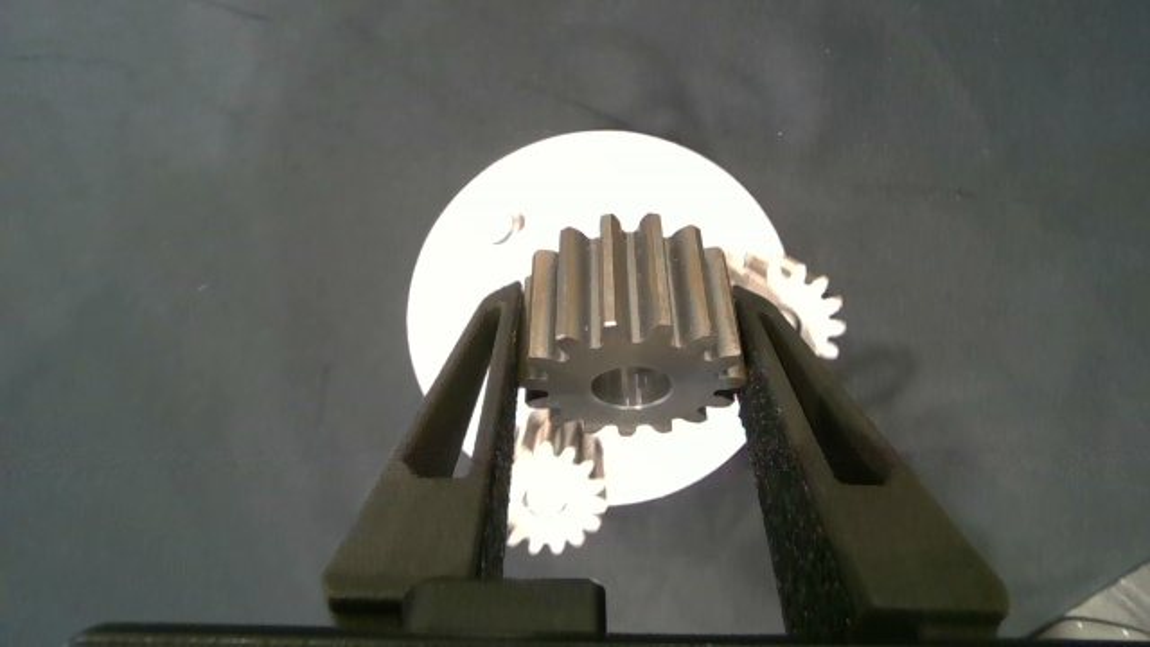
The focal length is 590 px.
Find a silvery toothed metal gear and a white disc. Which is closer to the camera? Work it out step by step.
Silvery toothed metal gear: at (633, 362), depth ~ 10.6 cm
White disc: at (581, 177), depth ~ 19.3 cm
Comparison: 10.6 < 19.3
Answer: silvery toothed metal gear
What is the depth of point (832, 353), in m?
0.183
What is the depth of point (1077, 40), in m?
0.191
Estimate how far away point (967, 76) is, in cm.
19.4
